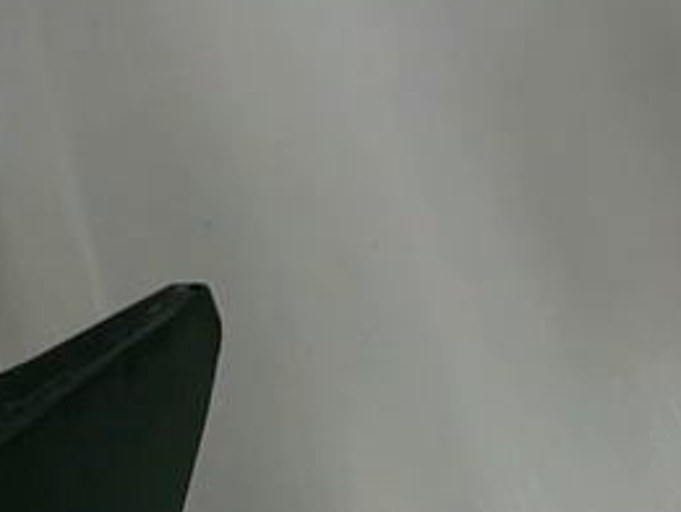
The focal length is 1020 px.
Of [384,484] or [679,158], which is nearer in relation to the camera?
[384,484]

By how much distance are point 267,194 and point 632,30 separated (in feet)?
0.668

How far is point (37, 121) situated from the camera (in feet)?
1.600

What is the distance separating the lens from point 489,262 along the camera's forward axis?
0.473m

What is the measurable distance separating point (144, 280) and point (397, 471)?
0.456 ft

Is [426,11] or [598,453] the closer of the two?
[598,453]

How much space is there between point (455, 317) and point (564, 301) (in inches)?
2.05

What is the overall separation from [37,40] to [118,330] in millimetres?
401

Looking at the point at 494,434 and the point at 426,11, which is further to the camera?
the point at 426,11

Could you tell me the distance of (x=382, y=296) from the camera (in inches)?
18.42

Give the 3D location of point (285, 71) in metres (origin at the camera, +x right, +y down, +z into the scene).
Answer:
(-0.025, -0.089, 0.496)

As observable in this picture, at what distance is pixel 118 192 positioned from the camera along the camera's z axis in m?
0.479

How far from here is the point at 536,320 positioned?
1.529ft

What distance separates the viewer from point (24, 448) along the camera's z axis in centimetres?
10.1

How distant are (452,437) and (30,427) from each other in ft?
1.197

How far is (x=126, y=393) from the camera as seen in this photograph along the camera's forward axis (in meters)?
0.124

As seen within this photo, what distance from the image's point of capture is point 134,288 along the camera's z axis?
0.468 metres

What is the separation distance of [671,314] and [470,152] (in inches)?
4.82

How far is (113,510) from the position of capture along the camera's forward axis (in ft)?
0.399

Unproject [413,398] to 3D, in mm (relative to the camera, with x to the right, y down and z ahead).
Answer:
(33, 62, 457)

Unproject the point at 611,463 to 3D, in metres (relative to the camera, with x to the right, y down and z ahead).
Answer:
(0.121, 0.093, 0.450)
